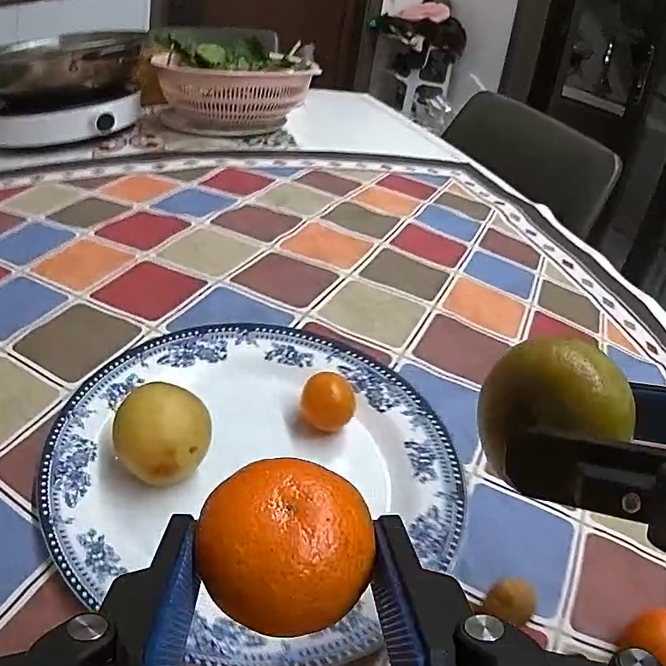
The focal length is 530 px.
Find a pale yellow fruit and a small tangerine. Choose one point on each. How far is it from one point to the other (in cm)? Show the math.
Pale yellow fruit: at (162, 432), depth ≈ 23.4 cm
Small tangerine: at (327, 400), depth ≈ 28.3 cm
Offset across the image ≈ 7.9 cm
Depth offset = 28.3 - 23.4 = 4.9 cm
Distance = √(offset across the image² + depth offset²) = √(7.9² + 4.9²) = 9.3 cm
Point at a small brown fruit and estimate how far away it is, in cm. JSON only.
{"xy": [510, 600], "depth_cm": 20.6}
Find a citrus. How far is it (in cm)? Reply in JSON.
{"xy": [558, 395], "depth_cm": 13.0}
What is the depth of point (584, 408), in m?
0.127
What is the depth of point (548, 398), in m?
0.132
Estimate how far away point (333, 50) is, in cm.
203.0
